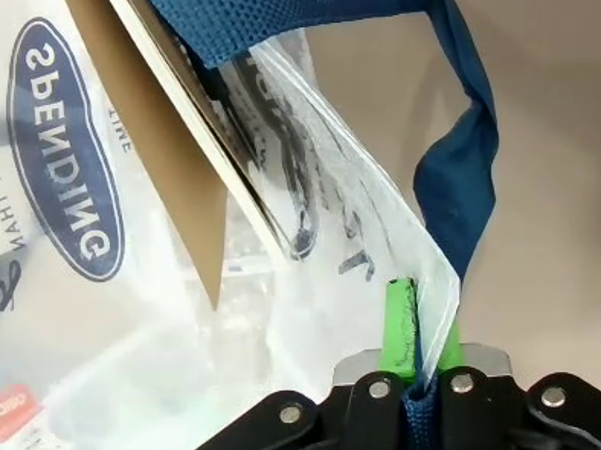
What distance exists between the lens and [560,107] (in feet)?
0.851

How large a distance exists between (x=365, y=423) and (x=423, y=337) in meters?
0.031

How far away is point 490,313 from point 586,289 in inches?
2.40

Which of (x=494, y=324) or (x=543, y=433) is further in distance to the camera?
(x=494, y=324)

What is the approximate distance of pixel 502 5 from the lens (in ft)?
0.826

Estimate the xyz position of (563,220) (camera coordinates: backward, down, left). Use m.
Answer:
(-0.281, -0.001, -0.144)

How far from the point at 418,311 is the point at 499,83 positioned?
0.187 meters

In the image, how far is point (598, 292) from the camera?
0.288m

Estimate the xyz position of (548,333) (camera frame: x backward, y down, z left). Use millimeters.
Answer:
(-312, 67, -150)

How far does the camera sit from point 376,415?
0.095m

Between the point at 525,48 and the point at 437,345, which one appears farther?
the point at 525,48

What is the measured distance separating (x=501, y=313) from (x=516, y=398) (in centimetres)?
23.5

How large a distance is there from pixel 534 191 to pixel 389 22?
0.120 meters

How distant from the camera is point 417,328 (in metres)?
0.121

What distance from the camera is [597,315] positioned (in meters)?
0.293

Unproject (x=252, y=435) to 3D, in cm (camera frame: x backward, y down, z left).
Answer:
(-9.5, 3.8, 0.9)

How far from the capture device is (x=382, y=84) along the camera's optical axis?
29.7 cm

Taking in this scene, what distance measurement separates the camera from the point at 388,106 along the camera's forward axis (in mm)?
300

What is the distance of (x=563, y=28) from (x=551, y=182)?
0.082m

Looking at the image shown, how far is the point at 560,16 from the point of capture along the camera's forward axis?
0.791 ft

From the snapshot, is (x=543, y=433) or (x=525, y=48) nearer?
(x=543, y=433)
